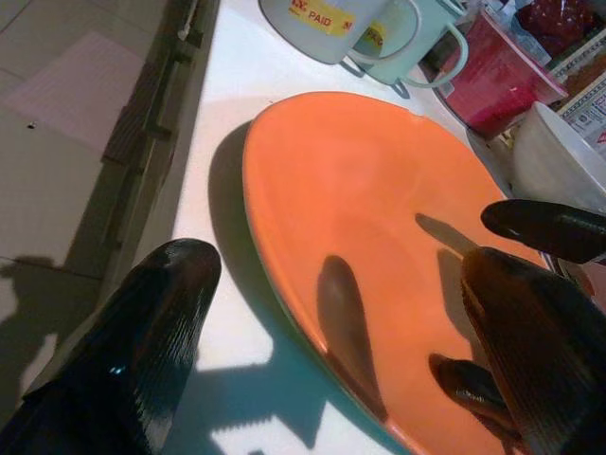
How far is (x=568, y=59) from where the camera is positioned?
46.2 centimetres

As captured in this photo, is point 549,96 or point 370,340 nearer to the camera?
point 370,340

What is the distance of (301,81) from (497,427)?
22.1 centimetres

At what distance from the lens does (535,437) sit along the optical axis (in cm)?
6.9

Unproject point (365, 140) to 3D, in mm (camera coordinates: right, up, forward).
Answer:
(31, 47, 205)

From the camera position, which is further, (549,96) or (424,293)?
(549,96)

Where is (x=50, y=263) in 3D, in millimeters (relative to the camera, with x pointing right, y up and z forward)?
(-559, -76, 827)

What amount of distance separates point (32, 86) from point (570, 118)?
1.239 metres

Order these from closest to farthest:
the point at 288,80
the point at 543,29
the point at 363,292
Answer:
the point at 363,292
the point at 288,80
the point at 543,29

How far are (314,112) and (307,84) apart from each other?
3.53 inches

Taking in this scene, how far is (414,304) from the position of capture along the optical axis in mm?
168

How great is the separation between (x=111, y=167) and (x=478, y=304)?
111.9 centimetres

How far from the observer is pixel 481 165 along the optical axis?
9.89 inches

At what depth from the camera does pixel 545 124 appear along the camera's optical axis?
1.133ft

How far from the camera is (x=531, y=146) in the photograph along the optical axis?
363 millimetres

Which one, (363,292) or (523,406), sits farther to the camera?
(363,292)

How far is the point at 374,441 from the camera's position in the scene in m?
0.129

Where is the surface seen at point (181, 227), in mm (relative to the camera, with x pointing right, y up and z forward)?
(-45, 0, 136)

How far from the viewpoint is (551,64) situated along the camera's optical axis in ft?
1.550

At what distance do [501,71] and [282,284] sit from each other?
386mm

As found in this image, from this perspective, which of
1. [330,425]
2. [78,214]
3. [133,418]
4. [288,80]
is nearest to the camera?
[133,418]

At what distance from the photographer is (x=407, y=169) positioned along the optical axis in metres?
0.222

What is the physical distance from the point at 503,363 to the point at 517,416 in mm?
10
